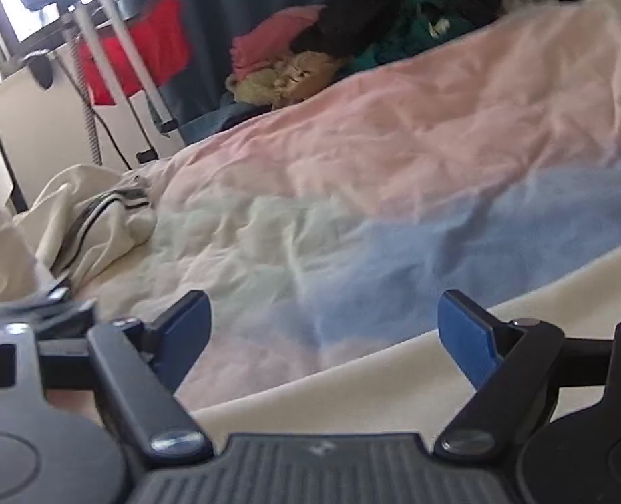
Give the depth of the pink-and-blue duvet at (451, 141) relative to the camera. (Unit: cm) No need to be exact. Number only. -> 43
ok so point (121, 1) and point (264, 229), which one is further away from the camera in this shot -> point (121, 1)
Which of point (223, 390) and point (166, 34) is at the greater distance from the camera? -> point (166, 34)
